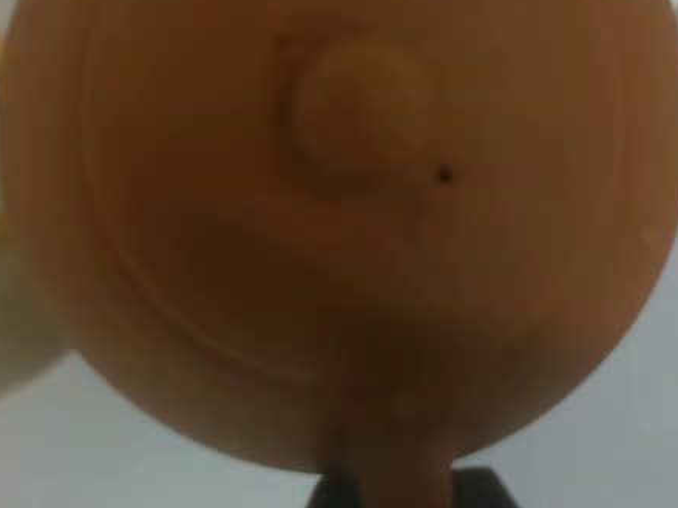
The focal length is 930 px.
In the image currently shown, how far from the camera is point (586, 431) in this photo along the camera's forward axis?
0.425 metres

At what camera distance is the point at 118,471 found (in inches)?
11.24

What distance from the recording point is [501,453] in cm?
45.0

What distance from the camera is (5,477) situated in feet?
0.832

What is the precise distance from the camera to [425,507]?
103mm

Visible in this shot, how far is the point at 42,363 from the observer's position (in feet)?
0.606

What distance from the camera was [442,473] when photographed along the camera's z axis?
4.24 inches

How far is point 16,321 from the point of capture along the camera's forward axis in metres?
0.188

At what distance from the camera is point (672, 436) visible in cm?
40.7
